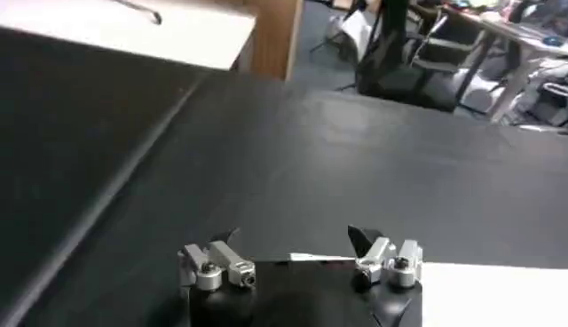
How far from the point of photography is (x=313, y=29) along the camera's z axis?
4.196 metres

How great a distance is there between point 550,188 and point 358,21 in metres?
3.360

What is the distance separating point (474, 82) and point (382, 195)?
298.3cm

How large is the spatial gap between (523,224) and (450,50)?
3.944m

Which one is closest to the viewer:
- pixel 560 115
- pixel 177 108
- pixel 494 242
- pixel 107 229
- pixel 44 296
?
pixel 44 296

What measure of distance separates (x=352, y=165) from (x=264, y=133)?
0.133 metres

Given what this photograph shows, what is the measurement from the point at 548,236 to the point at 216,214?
387mm

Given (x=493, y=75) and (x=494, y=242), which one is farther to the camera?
(x=493, y=75)

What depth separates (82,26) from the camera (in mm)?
661

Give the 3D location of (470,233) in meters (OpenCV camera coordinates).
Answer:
(0.214, 0.079, 0.330)

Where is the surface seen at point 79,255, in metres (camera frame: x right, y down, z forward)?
(-0.169, 0.076, 0.242)

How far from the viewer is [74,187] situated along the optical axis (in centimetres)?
29.4

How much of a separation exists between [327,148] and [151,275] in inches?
10.71

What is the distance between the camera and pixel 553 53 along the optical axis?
1.331 metres

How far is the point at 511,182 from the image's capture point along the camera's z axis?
421 millimetres

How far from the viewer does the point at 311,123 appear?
0.462 m

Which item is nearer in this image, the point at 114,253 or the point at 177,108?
the point at 114,253

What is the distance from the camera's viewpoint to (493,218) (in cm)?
35.6

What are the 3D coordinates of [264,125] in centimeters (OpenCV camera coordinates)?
(-2.5, -5.6, 43.8)

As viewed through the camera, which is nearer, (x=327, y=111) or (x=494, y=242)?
(x=494, y=242)

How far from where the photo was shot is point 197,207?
0.301m

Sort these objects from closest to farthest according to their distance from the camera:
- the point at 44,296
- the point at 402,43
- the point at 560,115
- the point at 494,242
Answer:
the point at 44,296
the point at 494,242
the point at 402,43
the point at 560,115

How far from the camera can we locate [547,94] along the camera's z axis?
8.924 feet
